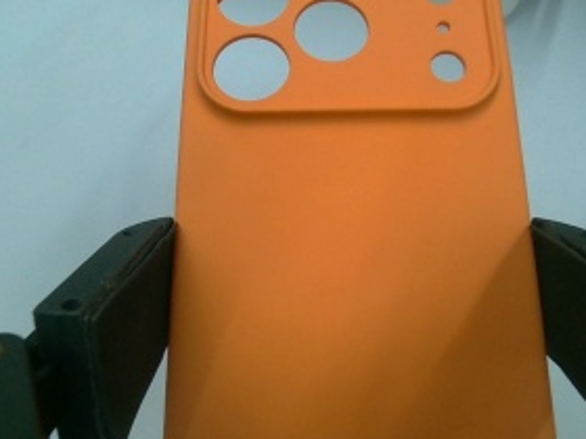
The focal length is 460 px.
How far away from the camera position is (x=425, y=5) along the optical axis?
3.72 inches

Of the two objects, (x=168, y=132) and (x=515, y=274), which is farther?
(x=168, y=132)

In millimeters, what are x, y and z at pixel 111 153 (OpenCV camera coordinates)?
(-96, -35, 243)

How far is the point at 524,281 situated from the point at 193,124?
7.0cm

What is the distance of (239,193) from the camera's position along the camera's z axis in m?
0.087

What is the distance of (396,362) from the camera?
0.258 ft

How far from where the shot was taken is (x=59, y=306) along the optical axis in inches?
2.47

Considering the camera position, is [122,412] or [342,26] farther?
[342,26]

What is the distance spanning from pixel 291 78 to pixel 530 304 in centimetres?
6.3

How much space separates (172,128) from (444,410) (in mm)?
213

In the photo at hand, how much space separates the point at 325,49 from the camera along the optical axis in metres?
0.273

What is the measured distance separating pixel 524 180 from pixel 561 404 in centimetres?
12.9

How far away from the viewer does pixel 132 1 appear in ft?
1.001

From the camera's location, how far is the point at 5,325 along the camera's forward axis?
0.200m

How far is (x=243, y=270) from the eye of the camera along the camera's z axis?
3.29 inches

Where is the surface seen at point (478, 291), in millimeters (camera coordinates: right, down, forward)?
(34, 13, 82)

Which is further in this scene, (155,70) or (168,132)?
(155,70)

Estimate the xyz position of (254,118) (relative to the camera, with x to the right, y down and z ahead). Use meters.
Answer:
(-0.008, -0.020, 0.090)

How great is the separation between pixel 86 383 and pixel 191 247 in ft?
0.101

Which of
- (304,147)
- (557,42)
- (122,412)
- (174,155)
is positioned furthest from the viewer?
(557,42)

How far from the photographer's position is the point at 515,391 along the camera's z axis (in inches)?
3.09

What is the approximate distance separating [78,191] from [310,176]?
184mm

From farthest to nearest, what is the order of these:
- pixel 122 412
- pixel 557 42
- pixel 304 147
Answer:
pixel 557 42 > pixel 304 147 > pixel 122 412
